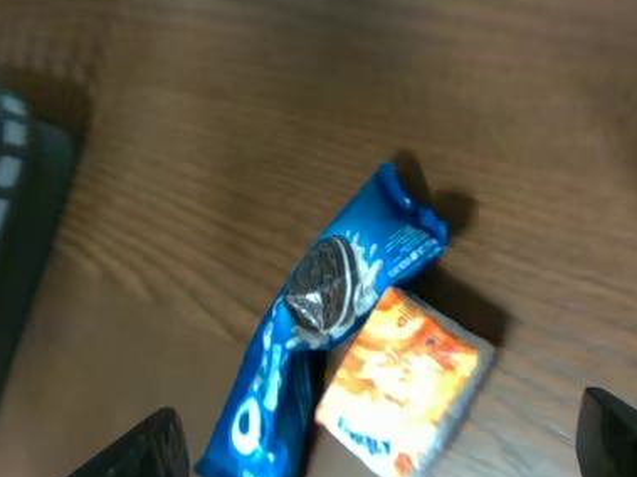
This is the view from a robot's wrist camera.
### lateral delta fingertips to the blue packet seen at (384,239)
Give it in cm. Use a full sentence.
The arm's lateral step to align the jaws with the blue packet is 0.7 centimetres to the right.

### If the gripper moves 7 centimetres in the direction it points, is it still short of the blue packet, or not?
Yes.

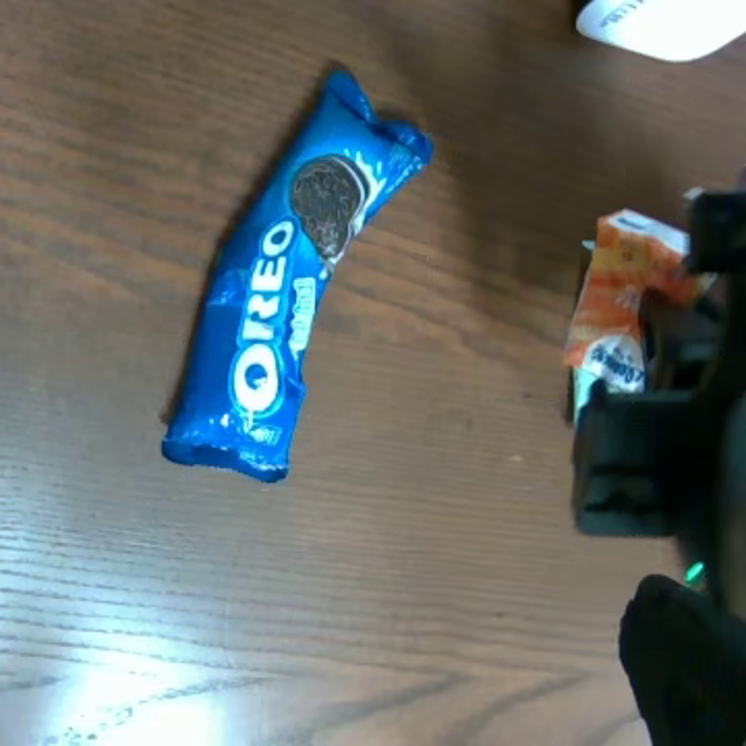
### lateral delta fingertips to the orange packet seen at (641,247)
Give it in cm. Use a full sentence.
The arm's lateral step to align the jaws with the orange packet seen at (641,247) is 14.4 centimetres to the right.

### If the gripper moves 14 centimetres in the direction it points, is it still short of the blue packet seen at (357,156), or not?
Yes.

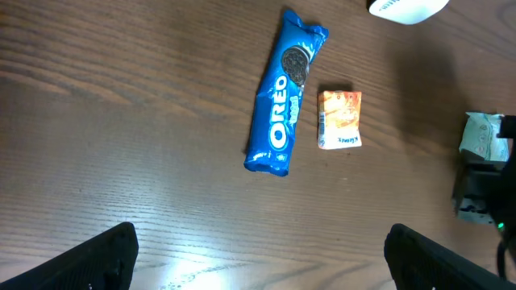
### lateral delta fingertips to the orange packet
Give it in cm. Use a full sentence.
The arm's lateral step to align the jaws with the orange packet is 10.1 centimetres to the right.

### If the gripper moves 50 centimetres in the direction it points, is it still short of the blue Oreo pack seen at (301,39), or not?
No.

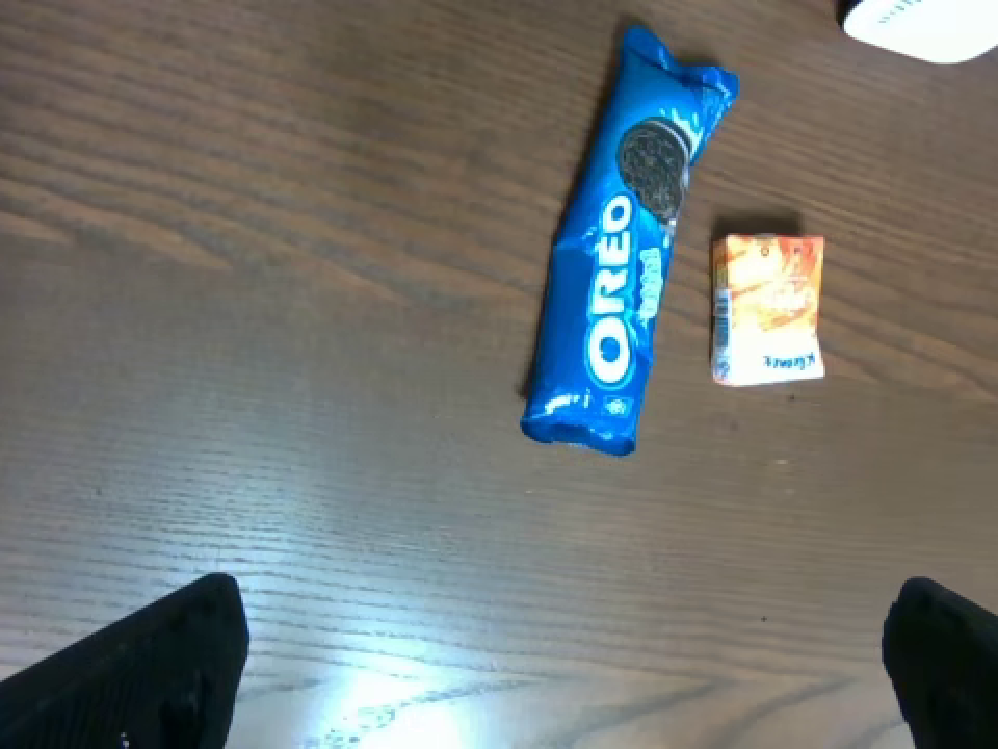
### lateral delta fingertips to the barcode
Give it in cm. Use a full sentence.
The arm's lateral step to align the jaws with the barcode is 7.9 centimetres to the right.

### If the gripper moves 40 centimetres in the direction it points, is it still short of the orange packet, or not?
No.

